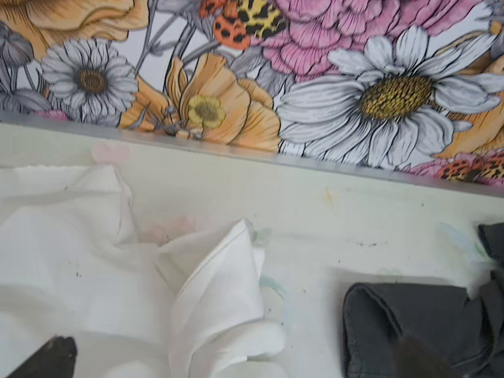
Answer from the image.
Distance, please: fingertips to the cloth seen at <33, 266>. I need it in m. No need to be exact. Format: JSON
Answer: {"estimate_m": 0.32}
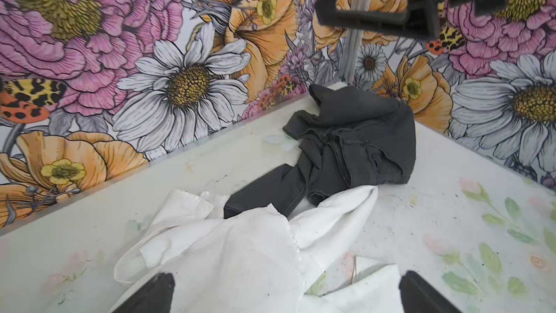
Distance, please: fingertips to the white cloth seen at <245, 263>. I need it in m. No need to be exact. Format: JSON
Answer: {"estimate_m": 0.25}
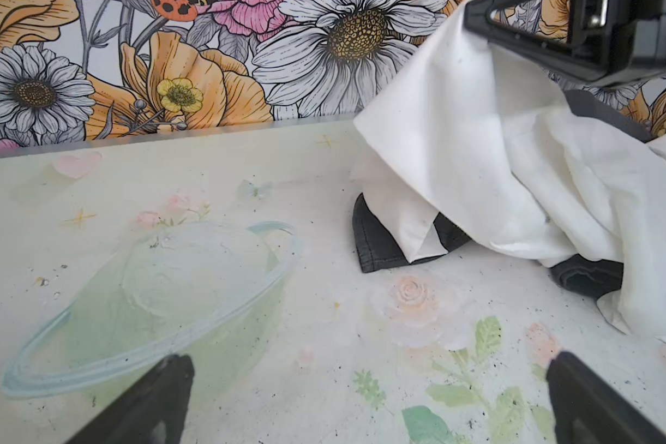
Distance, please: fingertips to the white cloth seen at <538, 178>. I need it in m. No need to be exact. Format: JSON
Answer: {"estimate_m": 0.26}
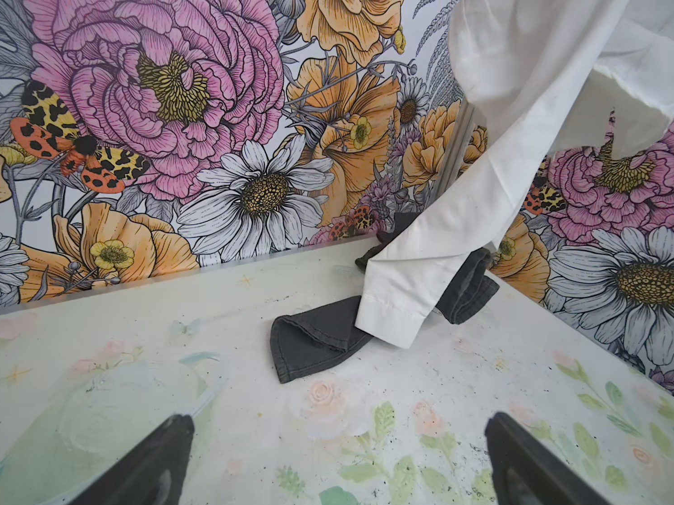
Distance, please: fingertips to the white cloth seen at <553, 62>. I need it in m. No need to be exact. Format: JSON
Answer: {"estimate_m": 0.39}
